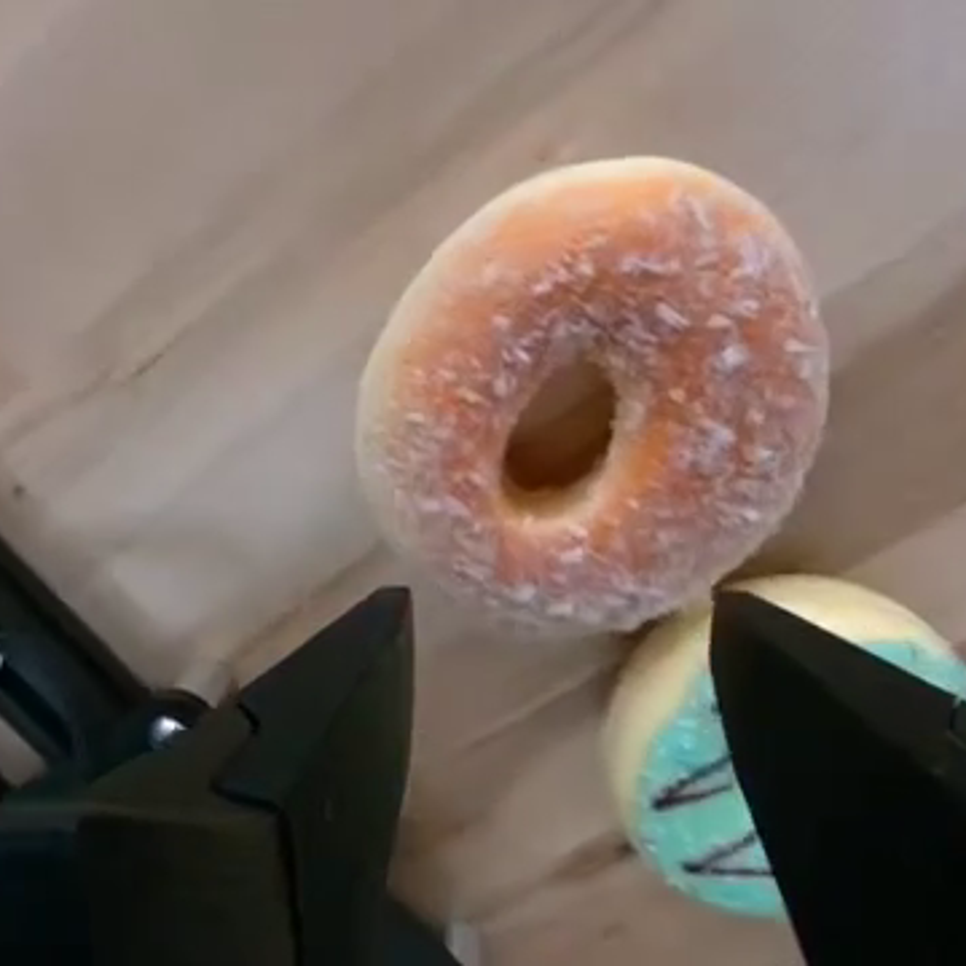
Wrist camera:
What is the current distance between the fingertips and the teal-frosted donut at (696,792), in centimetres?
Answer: 10.5 cm
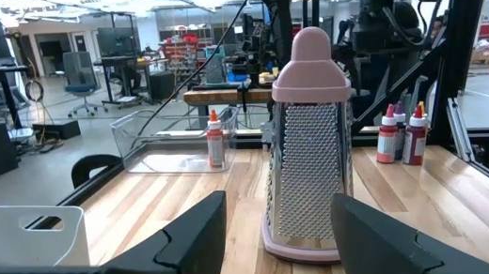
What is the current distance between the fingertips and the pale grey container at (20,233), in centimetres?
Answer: 39.8 cm
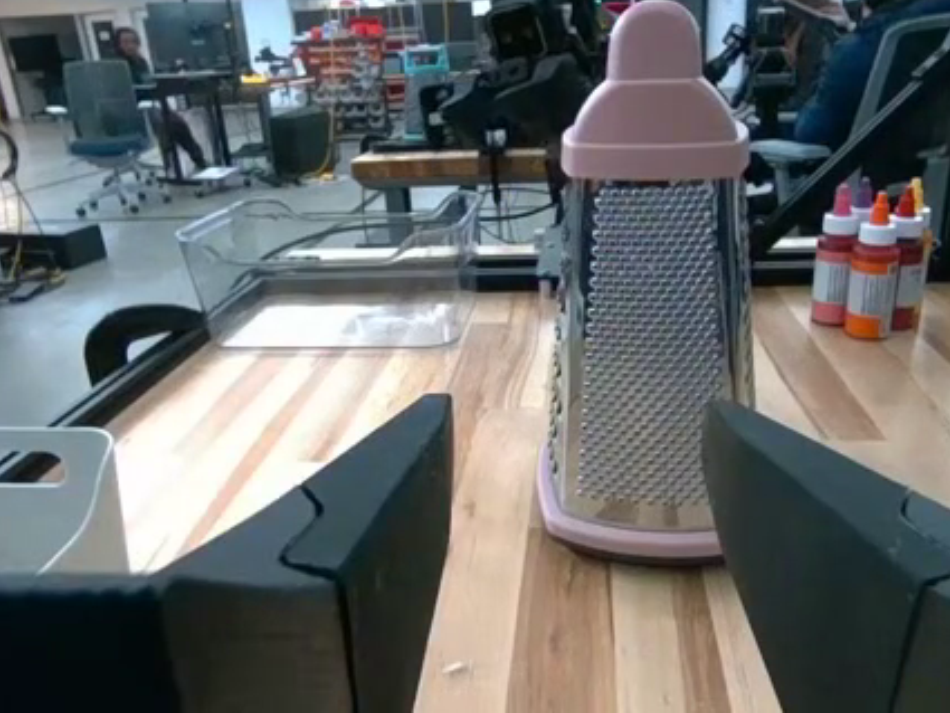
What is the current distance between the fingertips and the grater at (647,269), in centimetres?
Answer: 21.8 cm
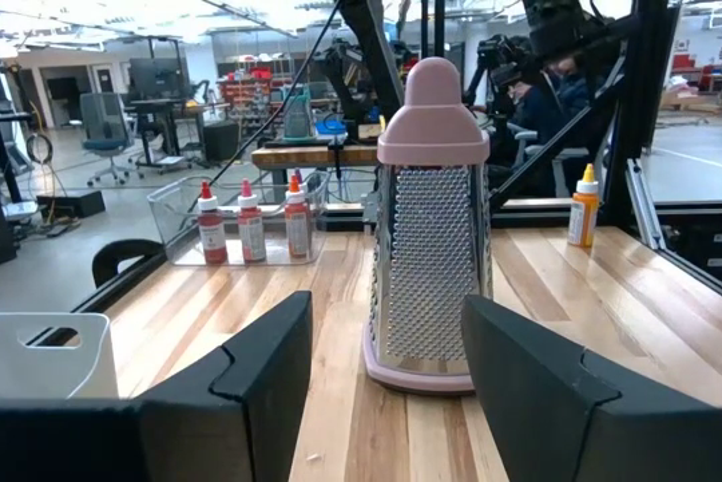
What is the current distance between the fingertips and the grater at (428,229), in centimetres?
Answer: 21.9 cm
